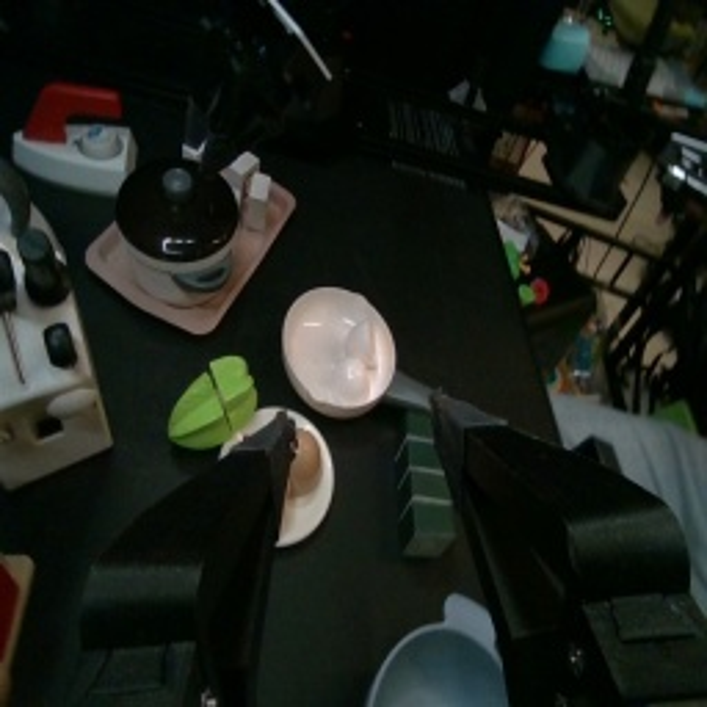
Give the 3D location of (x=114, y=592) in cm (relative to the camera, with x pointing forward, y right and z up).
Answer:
(6.9, -3.9, -2.8)

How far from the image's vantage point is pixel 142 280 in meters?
0.40

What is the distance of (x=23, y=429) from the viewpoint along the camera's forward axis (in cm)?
28.1

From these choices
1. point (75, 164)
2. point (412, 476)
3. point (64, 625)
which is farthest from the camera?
point (75, 164)

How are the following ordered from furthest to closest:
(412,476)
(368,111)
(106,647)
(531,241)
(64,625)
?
(531,241), (368,111), (412,476), (64,625), (106,647)

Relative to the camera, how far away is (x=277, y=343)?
0.44m

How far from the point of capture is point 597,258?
5.456ft

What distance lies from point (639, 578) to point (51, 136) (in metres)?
0.55

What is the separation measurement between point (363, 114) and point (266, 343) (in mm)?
408

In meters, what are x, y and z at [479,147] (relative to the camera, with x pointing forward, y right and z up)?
(0.769, 0.221, 0.282)

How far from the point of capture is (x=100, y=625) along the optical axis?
6.8 centimetres

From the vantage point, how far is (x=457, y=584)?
0.37m

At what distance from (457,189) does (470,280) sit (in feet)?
0.51

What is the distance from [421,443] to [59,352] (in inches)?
10.71

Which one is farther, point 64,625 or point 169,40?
point 169,40

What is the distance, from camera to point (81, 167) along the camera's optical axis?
44.7 centimetres

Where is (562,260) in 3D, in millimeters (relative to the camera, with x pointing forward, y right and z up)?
(1015, 487, 172)

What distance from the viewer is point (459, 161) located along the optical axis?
69.4cm

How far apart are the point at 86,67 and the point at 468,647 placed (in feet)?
2.20

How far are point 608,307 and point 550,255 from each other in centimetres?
98.1

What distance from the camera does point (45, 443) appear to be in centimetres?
29.9

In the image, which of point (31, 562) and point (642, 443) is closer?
point (31, 562)

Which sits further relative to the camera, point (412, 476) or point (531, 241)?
point (531, 241)
